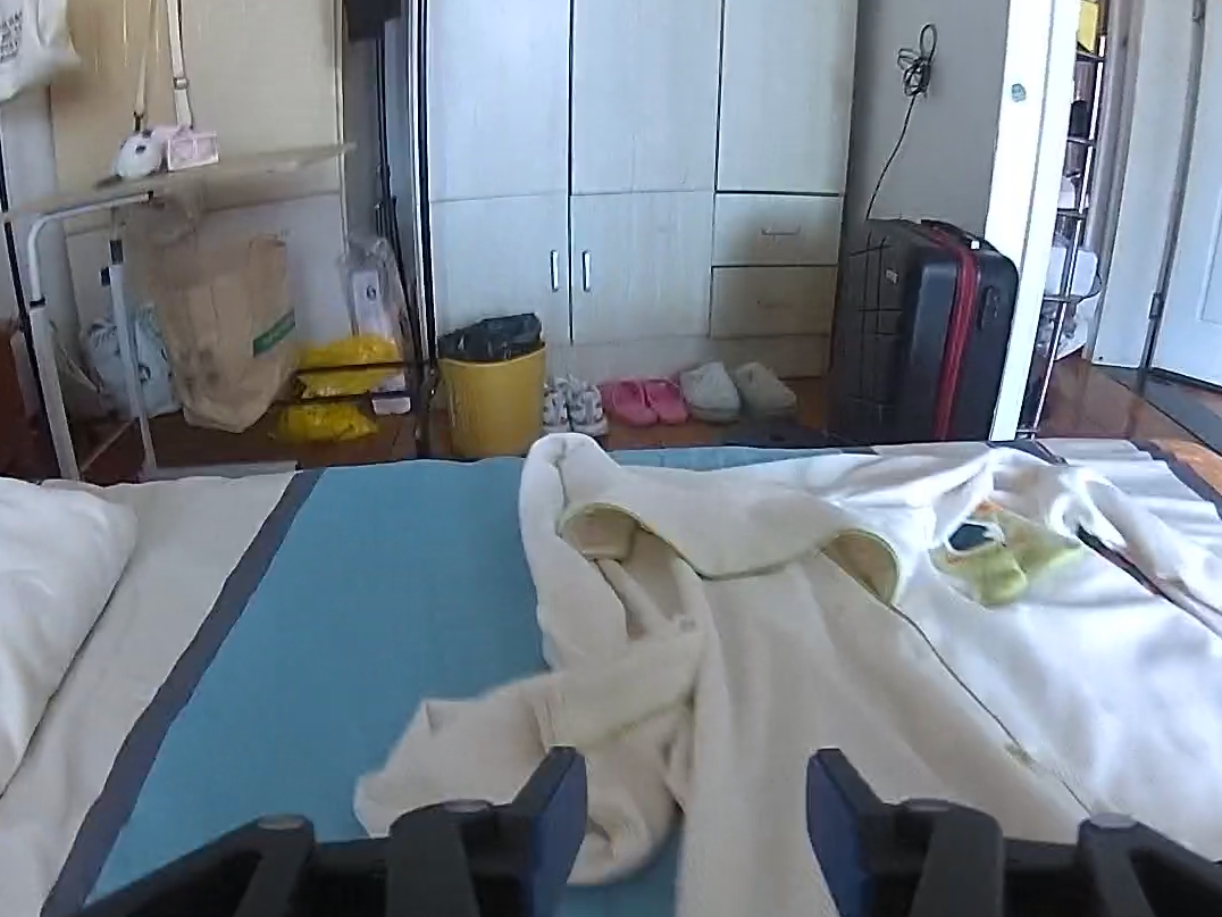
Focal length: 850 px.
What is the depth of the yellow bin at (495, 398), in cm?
174.6
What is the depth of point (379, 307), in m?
1.806
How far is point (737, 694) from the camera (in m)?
0.427
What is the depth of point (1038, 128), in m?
1.374
